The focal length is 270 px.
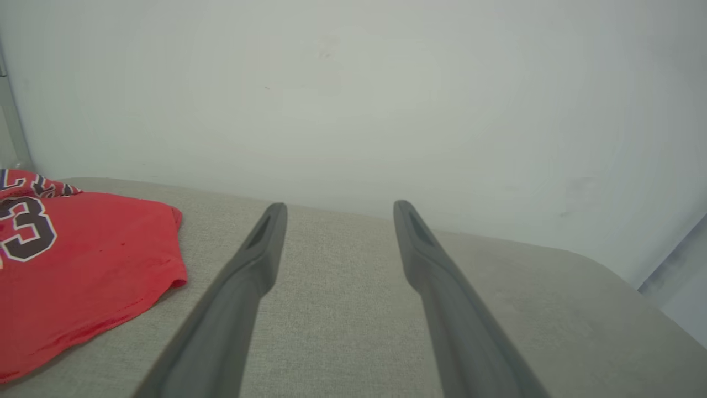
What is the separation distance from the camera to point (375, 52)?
54.7 centimetres

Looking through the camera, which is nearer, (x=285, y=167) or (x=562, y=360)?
(x=562, y=360)

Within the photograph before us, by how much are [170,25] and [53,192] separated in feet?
1.207

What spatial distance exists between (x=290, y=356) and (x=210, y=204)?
282 millimetres

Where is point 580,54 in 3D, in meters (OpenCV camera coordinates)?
(0.508, -0.304, 0.578)

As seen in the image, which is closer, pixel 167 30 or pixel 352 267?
pixel 352 267

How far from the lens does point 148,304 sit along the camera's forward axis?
241 mm

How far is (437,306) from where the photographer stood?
6.5 cm

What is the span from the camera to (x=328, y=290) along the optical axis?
1.013 feet

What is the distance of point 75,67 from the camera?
1.688 feet

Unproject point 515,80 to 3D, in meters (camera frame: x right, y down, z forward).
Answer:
(0.362, -0.245, 0.593)

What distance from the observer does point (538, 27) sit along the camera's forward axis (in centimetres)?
54.8

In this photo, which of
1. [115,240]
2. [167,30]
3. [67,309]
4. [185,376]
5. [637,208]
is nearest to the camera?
[185,376]

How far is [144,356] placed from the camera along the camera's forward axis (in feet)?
0.678

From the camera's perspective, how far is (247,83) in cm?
55.5

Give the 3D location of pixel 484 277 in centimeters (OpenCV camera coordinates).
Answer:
(19.9, 13.2, 40.5)

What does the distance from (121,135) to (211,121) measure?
0.208 m

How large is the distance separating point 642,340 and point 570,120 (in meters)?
0.495

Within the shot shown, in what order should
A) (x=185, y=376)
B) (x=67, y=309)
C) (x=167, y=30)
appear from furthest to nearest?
(x=167, y=30)
(x=67, y=309)
(x=185, y=376)

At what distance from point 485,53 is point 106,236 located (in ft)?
2.308

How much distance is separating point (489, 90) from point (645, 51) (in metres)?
0.394

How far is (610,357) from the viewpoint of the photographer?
0.317 metres

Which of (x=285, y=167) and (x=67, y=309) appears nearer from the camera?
(x=67, y=309)
